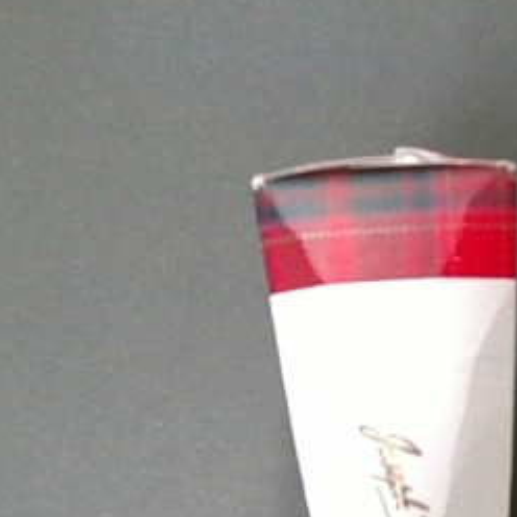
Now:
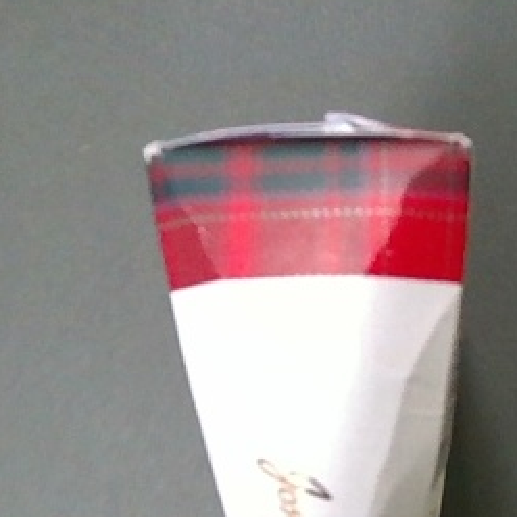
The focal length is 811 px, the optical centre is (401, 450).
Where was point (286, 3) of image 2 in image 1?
[220, 0]
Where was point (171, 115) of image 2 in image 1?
[105, 124]
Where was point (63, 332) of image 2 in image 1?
out of view
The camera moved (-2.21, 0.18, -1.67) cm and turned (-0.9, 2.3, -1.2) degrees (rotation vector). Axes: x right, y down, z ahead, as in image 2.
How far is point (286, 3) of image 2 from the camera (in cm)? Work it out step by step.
Same point in image 1: (220, 0)
Lens distortion: small
Without the rotation = (220, 0) rotated by (0.9, -2.3, 1.2) degrees = (194, -25)
Shift in x = 194 - 286 = -92 px
Pixels from centre = 194 - 401 = -207 px
Depth = (focal length × move right - pixels from centre × move ahead) / shift = (811 × (-2.21) - (-207) × (-1.67)) / (-92) = (-1792.31 - 345.69) / (-92) = -2138 / (-92) = 23.2 cm
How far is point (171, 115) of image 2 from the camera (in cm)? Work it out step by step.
Same point in image 1: (105, 124)
Lens distortion: small
Without the rotation = (105, 124) rotated by (0.9, -2.3, 1.2) degrees = (73, 97)
Shift in x = 73 - 171 = -98 px
Pixels from centre = 73 - 401 = -328 px
Depth = (focal length × move right - pixels from centre × move ahead) / shift = (811 × (-2.21) - (-328) × (-1.67)) / (-98) = (-1792.31 - 547.76) / (-98) = -2340.07 / (-98) = 23.9 cm
